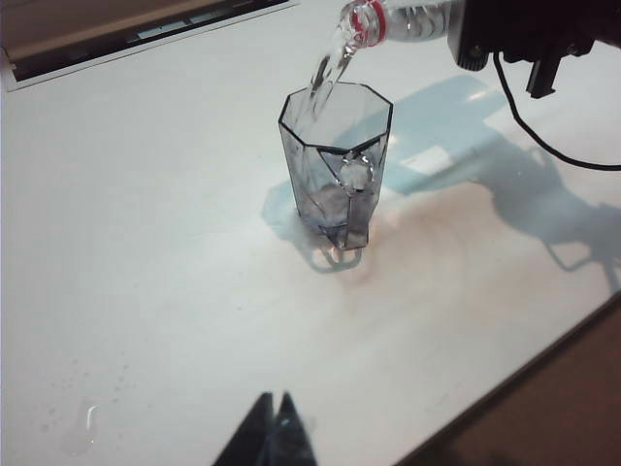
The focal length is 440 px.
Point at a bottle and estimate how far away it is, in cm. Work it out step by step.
Location: (374, 21)
Endpoints: (342, 24), (447, 24)
Apparent size = 447 - 342 = 105 px
True size ~ 7.7 cm
Depth = focal length * true size / apparent size = 440 * 7.7 / 105 = 32.3 cm
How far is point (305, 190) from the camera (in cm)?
33.3
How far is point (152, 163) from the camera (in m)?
0.434
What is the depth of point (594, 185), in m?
0.406
